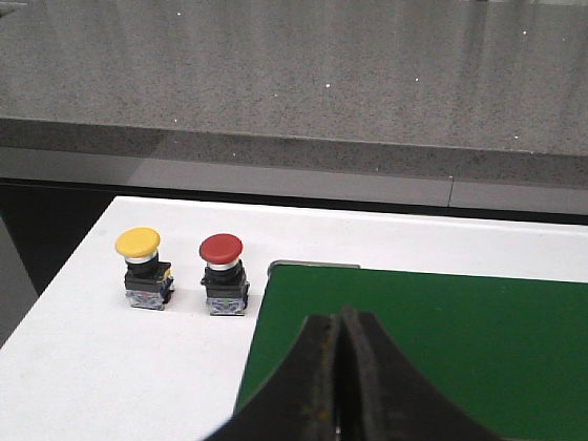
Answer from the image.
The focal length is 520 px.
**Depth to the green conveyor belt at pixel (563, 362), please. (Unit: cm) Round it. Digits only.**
37

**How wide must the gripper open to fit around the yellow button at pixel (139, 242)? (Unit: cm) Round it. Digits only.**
4

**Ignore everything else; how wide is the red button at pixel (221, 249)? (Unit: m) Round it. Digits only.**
0.04

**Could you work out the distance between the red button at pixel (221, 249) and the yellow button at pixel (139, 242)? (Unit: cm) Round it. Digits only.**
7

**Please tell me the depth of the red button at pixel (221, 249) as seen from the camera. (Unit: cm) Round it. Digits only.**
46

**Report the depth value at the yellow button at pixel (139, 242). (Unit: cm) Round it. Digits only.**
46

